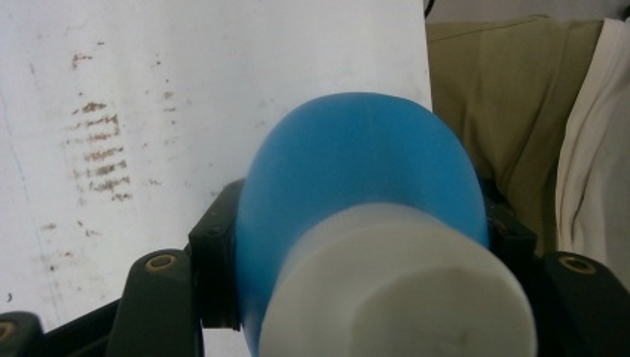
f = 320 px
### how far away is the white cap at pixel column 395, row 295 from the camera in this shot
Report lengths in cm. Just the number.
5.5

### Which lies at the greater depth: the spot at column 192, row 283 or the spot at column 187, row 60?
spot at column 187, row 60

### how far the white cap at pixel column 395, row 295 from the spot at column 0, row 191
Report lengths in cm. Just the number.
30.2

